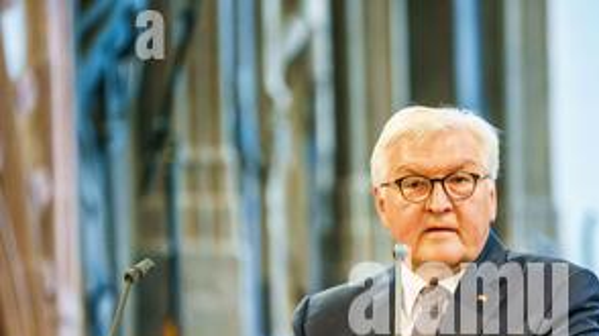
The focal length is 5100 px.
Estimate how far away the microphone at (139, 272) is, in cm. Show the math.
Opposite edges: (124, 281), (152, 259)
Actual span parallel to the image plane ≈ 6.2 cm
Span in the image = √((152 − 124)² + (281 − 259)²) = 36 px
Depth = focal length × actual span ÷ span in the image = 5100 × 6.2 ÷ 36 = 878.3 cm
